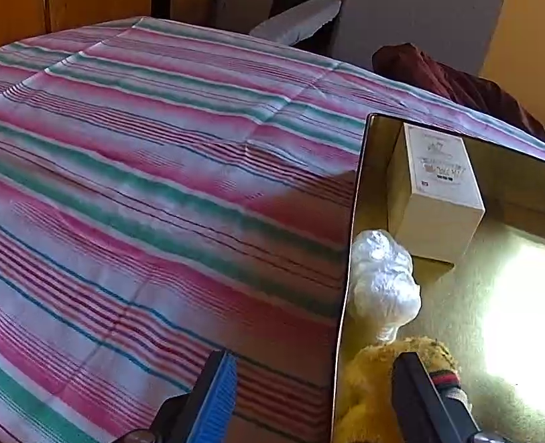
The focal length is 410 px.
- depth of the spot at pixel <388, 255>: 21.8 cm
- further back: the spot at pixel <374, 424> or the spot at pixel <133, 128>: the spot at pixel <133, 128>
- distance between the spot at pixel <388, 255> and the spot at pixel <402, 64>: 42.0 cm
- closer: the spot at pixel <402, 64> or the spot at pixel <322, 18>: the spot at pixel <402, 64>
